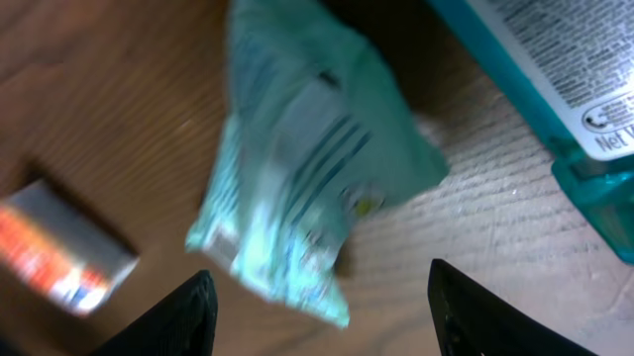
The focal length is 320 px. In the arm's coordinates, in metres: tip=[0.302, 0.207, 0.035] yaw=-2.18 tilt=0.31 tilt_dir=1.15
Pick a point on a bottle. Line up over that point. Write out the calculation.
Bottle: pixel (551, 47)
Spot straight below the gripper: (349, 207)
Offset right in the image: about 0.045 m
Offset up in the image: about 0.069 m
Image right, in the arm's axes = (cos(yaw), sin(yaw)) = (cos(-2.18), sin(-2.18)) = (-0.572, -0.820)
Image up, in the arm's axes = (-sin(yaw), cos(yaw)) = (0.820, -0.572)
Move = offset right * image right + offset up * image up = 0.045 * (-0.572, -0.820) + 0.069 * (0.820, -0.572) = (0.031, -0.076) m
New position = tip + move = (0.302, 0.207) + (0.031, -0.076) = (0.333, 0.131) m
Length of the move = sqrt(0.031^2 + (-0.076)^2) = 0.082 m
Lined up to begin with (within 0.02 m)? 0.082 >= 0.02, so no
